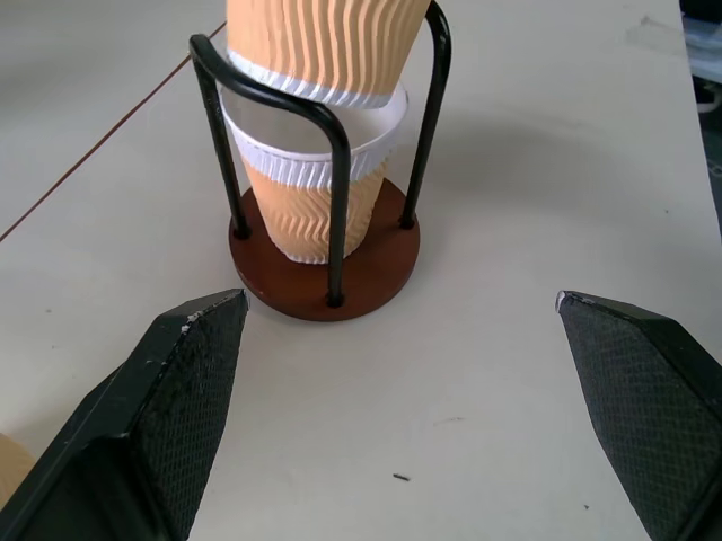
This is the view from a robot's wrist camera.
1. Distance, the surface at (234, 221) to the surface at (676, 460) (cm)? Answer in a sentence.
The 3D distance between the surface at (234, 221) and the surface at (676, 460) comes to 19.9 centimetres.
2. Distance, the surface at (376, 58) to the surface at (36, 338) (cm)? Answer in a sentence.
The 3D distance between the surface at (376, 58) and the surface at (36, 338) comes to 18.9 centimetres.
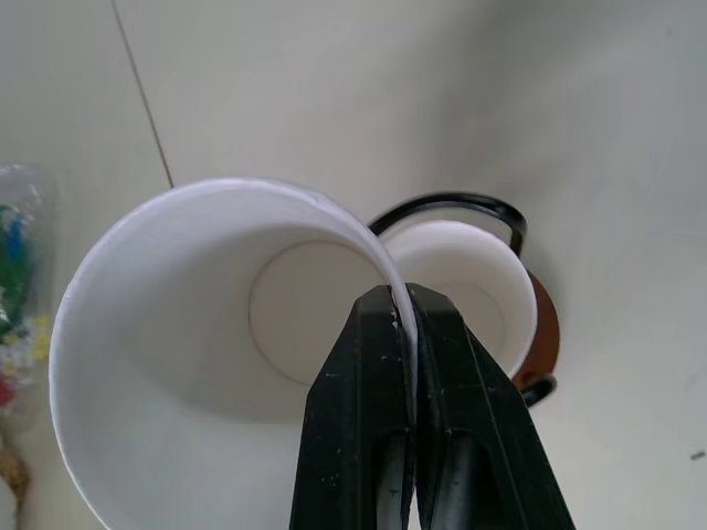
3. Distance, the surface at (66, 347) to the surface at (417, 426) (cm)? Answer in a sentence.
The 3D distance between the surface at (66, 347) and the surface at (417, 426) comes to 6.2 centimetres.
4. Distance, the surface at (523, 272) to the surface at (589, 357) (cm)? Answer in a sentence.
The 3D distance between the surface at (523, 272) and the surface at (589, 357) comes to 8.9 centimetres.
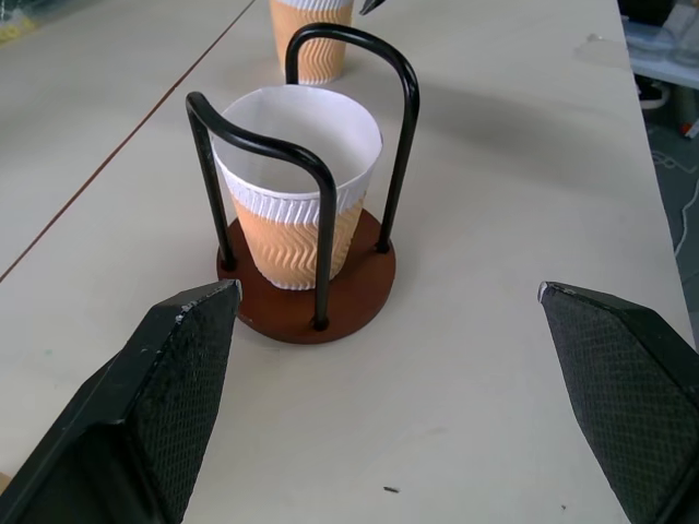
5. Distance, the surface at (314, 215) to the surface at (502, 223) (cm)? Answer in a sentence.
The 3D distance between the surface at (314, 215) and the surface at (502, 223) comes to 15.5 centimetres.
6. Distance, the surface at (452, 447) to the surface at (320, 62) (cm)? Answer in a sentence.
The 3D distance between the surface at (452, 447) and the surface at (320, 62) comes to 28.6 centimetres.
